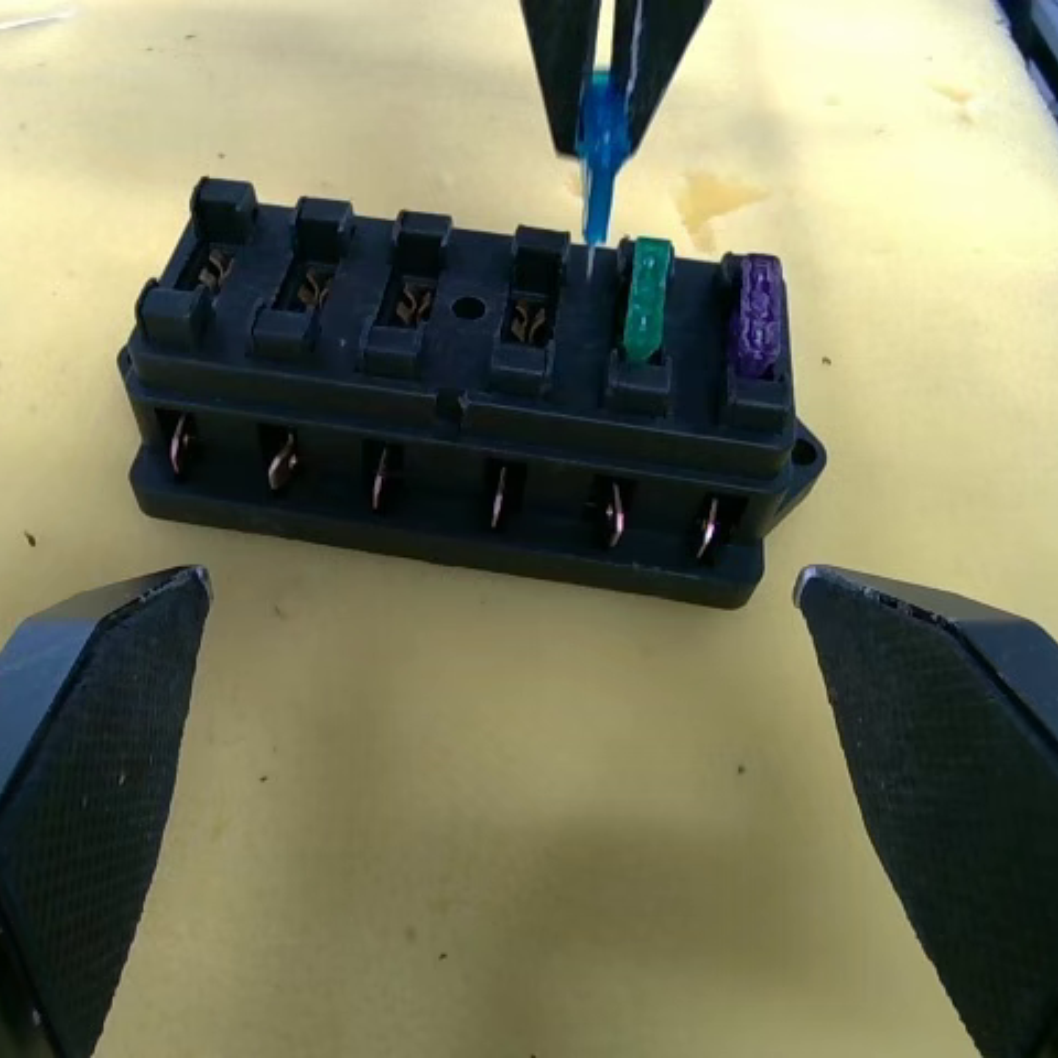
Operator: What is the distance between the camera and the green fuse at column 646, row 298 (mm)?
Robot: Around 117mm.
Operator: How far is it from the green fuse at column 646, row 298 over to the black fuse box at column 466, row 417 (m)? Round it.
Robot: Around 0.03m.
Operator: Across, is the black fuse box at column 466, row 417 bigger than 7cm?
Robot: No.
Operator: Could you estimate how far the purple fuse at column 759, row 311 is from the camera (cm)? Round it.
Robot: Around 12cm.
